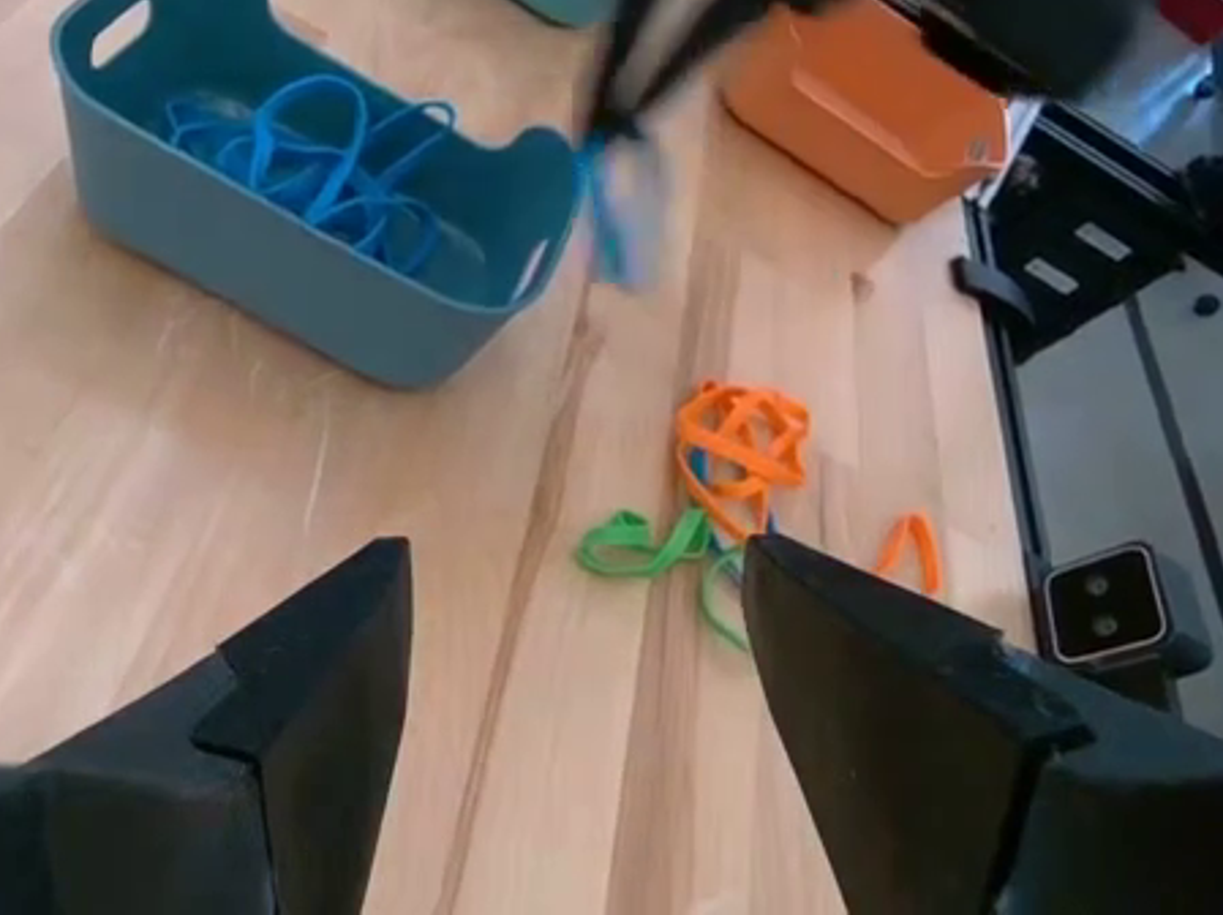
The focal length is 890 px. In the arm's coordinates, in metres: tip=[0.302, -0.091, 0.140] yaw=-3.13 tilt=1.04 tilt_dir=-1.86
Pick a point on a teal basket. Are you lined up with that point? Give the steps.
Teal basket: at (404, 328)
Spot straight below the gripper: (273, 820)
Offset right in the image ≈ 0.008 m
Offset up in the image ≈ 0.128 m
Image right, in the arm's axes = (cos(yaw), sin(yaw)) = (cos(-3.13), sin(-3.13)) = (-1.000, -0.012)
Image up, in the arm's axes = (-sin(yaw), cos(yaw)) = (0.012, -1.000)
Move = offset right × image right + offset up × image up = 0.008 × (-1.000, -0.012) + 0.128 × (0.012, -1.000) = (-0.006, -0.128) m
Goal = tip + move = (0.302, -0.091) + (-0.006, -0.128) = (0.296, -0.219) m
Distance to move = √((-0.006)² + (-0.128)²) = 0.128 m
Lined up (within 0.02 m)? 0.128 ≥ 0.02, so no
